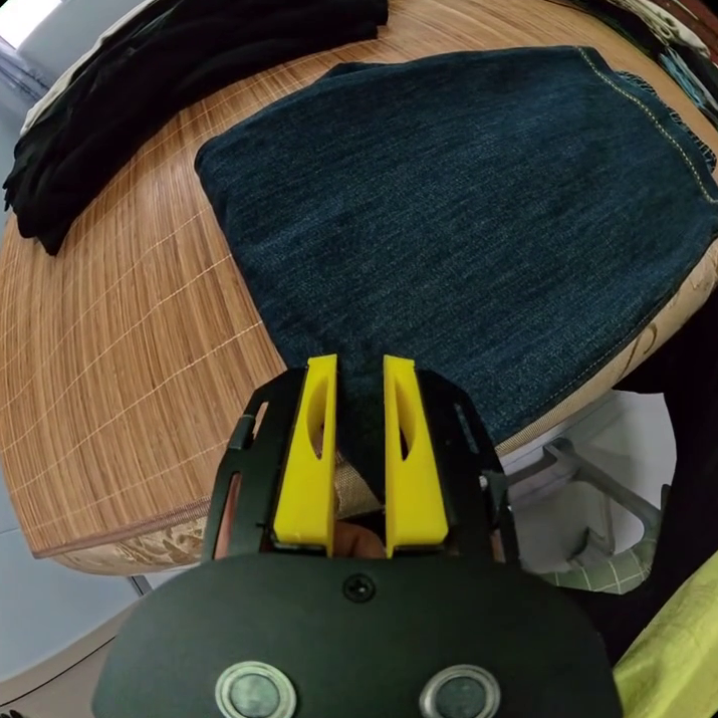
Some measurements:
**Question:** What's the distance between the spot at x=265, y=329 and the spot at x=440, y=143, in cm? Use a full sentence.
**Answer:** The spot at x=265, y=329 and the spot at x=440, y=143 sit about 23.0 centimetres from each other.

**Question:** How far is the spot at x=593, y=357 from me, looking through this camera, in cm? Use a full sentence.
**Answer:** The spot at x=593, y=357 sits 15.5 centimetres from the camera.

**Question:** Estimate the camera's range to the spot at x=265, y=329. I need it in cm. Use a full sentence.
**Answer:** The distance from the camera to the spot at x=265, y=329 is 22.8 centimetres.

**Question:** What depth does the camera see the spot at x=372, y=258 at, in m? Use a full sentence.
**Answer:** The distance from the camera to the spot at x=372, y=258 is 0.203 metres.

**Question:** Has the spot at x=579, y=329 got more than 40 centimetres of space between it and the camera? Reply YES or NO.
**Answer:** NO

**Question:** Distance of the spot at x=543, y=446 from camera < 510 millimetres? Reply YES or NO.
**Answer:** NO

